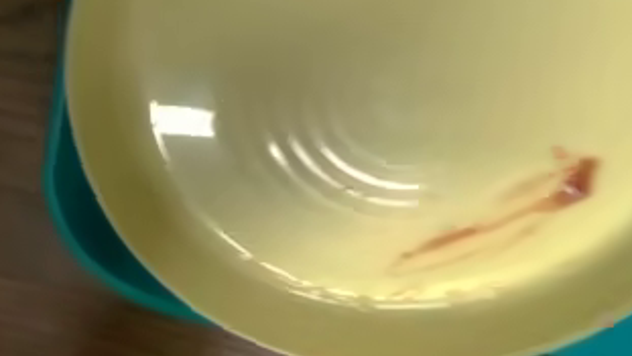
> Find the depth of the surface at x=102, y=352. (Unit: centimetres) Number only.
25.1
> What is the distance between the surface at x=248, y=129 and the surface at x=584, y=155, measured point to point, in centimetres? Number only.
9.8
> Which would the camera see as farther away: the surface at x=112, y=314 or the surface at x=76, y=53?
surface at x=112, y=314
